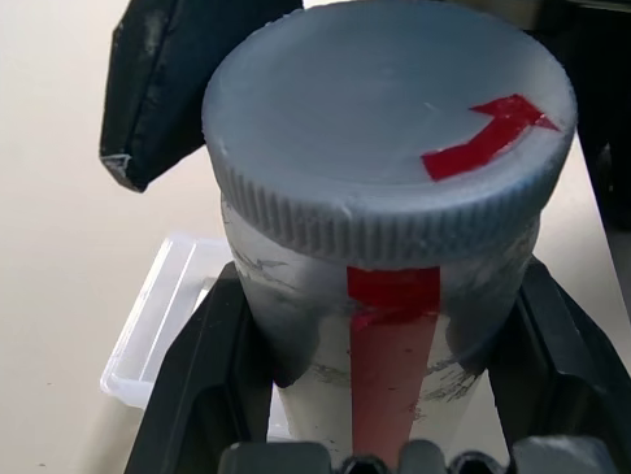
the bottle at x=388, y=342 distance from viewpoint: 8.0 cm
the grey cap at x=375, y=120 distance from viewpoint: 7.1 cm
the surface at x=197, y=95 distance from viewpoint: 8.8 cm
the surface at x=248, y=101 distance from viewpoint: 7.5 cm
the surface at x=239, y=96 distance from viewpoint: 7.5 cm
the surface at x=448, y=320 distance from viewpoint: 7.7 cm
